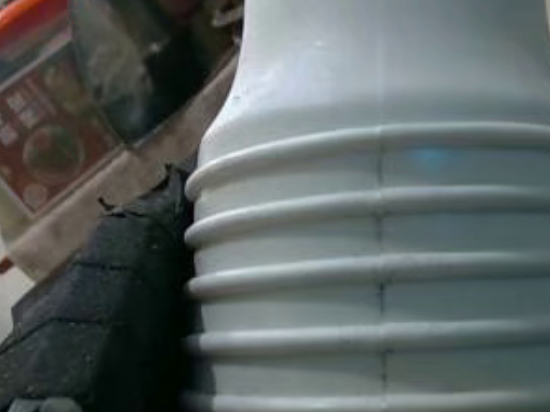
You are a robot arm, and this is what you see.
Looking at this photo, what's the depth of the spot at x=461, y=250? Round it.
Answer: 3 inches.
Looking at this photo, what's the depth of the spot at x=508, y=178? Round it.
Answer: 3 inches.
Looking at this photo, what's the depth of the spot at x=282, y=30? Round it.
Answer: 3 inches.
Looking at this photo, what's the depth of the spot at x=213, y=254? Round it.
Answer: 3 inches.
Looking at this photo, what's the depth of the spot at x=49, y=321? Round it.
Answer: 3 inches.
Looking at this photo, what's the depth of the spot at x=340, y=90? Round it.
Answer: 3 inches.
